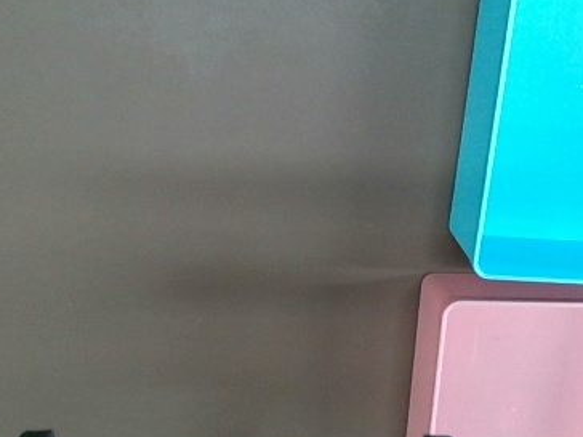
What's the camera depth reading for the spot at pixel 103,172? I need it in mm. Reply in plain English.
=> From the viewpoint of this photo, the spot at pixel 103,172 is 575 millimeters away.
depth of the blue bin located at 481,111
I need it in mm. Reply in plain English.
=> The blue bin located at 481,111 sits 526 millimeters from the camera.
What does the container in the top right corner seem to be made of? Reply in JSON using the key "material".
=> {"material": "plastic"}
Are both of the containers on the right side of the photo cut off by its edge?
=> Yes, both are.
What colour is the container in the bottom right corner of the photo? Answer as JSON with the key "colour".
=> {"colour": "pink"}
